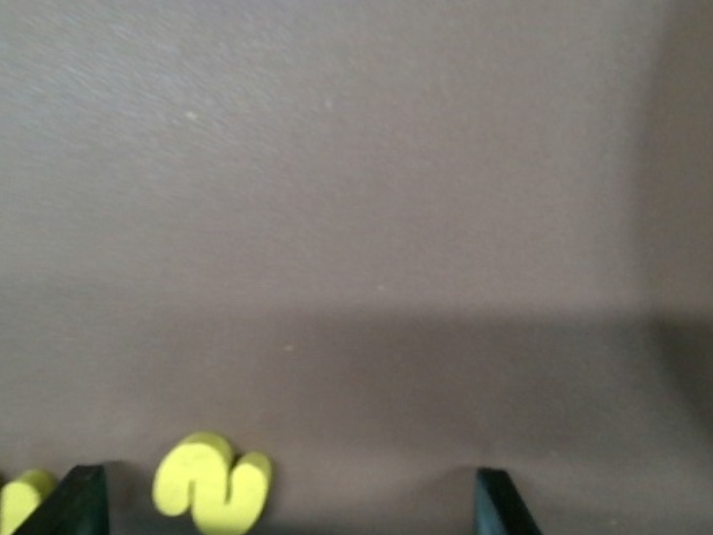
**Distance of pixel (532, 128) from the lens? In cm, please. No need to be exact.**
14

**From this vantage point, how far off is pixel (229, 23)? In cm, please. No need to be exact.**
14

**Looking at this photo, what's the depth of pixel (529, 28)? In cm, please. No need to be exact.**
14

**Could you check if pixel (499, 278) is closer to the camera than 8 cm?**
no

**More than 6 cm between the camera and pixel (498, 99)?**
yes

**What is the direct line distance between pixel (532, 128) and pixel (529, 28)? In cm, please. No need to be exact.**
2

